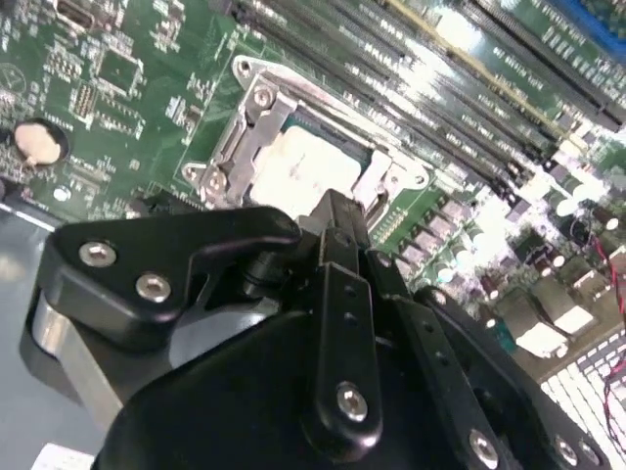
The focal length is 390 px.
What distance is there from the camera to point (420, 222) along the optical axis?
20.1 centimetres

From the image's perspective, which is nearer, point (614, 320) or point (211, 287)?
point (211, 287)

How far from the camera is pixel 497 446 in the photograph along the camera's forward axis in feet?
0.222

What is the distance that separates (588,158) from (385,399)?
170 millimetres

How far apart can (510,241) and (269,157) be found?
13.5 centimetres

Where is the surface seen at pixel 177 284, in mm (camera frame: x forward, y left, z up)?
(74, 26, -10)

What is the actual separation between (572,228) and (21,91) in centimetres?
26.8

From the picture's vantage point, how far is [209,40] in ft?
0.521

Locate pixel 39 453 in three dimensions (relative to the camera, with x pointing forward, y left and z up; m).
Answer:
(0.132, 0.094, -0.076)

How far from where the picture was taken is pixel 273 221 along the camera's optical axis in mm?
109

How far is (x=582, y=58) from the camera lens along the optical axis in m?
0.158

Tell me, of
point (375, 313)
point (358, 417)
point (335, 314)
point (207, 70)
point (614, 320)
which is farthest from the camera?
point (614, 320)

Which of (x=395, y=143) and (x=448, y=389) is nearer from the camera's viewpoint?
(x=448, y=389)

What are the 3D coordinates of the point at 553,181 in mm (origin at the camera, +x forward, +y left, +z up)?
(187, -117, 25)

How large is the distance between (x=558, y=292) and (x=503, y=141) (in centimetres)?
9.1

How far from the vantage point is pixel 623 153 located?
178 millimetres

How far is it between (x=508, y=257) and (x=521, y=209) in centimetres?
4.6

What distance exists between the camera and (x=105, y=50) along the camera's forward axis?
0.531 feet

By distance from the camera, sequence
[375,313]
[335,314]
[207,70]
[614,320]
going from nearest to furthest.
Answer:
[335,314] → [375,313] → [207,70] → [614,320]

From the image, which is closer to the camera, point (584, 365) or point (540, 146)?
point (540, 146)

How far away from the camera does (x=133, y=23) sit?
156 millimetres

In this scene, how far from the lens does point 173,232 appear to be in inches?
3.37

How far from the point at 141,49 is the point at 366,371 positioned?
15.9 centimetres
